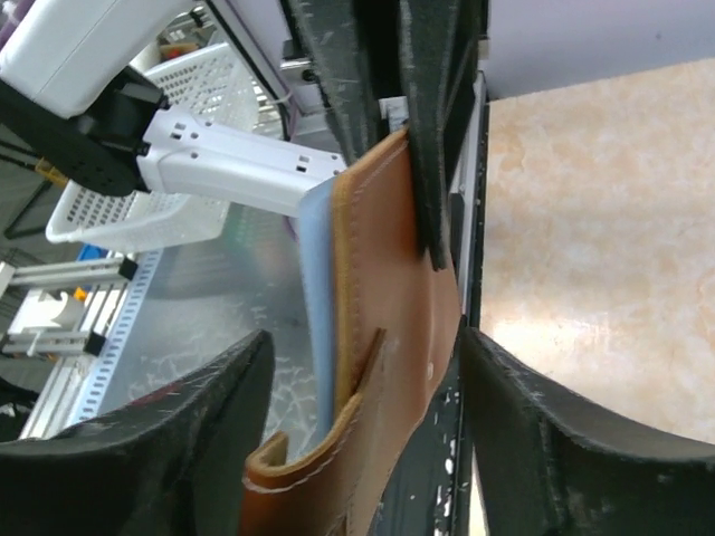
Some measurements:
Given the surface at (619, 247) and the surface at (339, 80), the farther one from the lens is the surface at (619, 247).
Of the surface at (297, 423) and the surface at (523, 447), the more distant from the viewpoint is the surface at (297, 423).
The distance separating the surface at (339, 80) and the surface at (79, 344) is roughly 65.9 cm.
The estimated depth of the surface at (56, 341) from the camera is 68.4 cm.
The surface at (79, 344) sits 66.1 cm from the camera.
Looking through the camera, the surface at (226, 99) is about 68.8 cm away.
